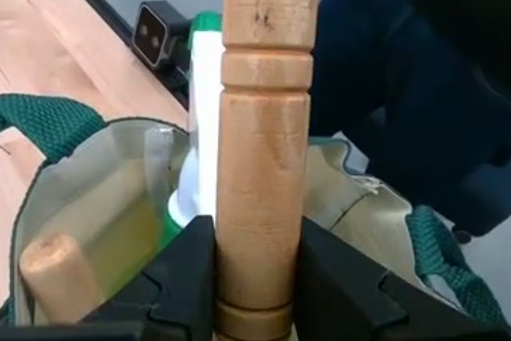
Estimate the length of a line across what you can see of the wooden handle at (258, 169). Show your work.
True span ~ 1.6 cm
Endpoints: (219, 168), (303, 172)
Span in the image = sqrt((303 - 219)**2 + (172 - 168)**2) = 84 px
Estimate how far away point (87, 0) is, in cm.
48.3
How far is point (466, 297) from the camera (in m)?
0.157
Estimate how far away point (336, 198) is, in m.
0.162
